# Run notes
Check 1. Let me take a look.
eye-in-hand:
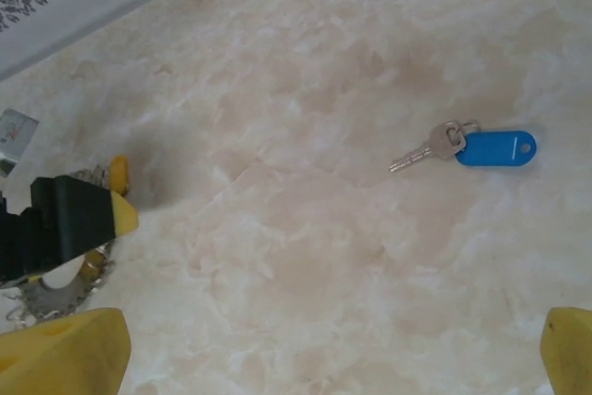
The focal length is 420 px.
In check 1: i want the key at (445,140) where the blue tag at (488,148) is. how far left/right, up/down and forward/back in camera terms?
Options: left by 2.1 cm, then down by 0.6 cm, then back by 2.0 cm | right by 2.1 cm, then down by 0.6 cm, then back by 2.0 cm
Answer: right by 2.1 cm, then down by 0.6 cm, then back by 2.0 cm
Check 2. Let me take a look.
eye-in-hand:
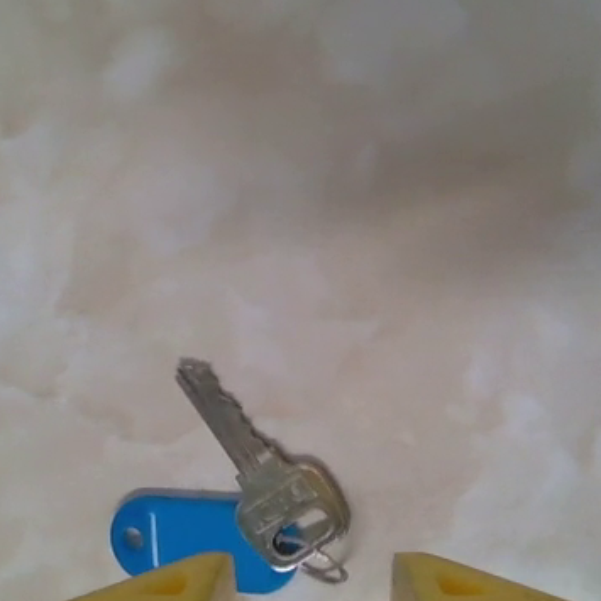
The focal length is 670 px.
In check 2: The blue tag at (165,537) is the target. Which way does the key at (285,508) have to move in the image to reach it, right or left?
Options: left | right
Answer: left
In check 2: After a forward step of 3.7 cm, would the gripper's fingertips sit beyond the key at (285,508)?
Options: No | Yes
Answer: No
